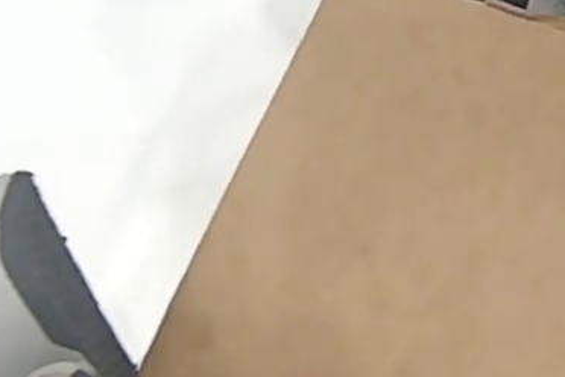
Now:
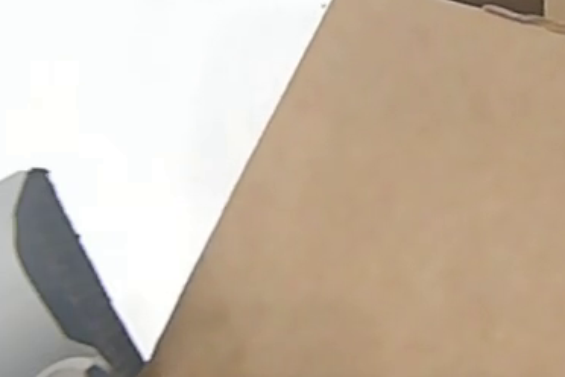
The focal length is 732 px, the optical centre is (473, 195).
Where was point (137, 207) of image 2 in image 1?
[140, 217]
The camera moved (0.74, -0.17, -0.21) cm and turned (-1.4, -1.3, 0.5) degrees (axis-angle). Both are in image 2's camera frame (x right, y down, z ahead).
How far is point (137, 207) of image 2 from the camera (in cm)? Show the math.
In image 1: (140, 217)
Lens distortion: small
Without the rotation = (140, 217) rotated by (1.4, 1.3, -0.5) degrees = (160, 202)
Parallax in x = 160 - 137 = 23 px
Pixels from centre = 160 - 473 = -313 px
Depth = (focal length * move right - pixels from centre * move ahead) / parallax = (732 * 0.74 - (-313) * (-0.21)) / 23 = (541.68 - 65.73) / 23 = 475.95 / 23 = 20.7 cm
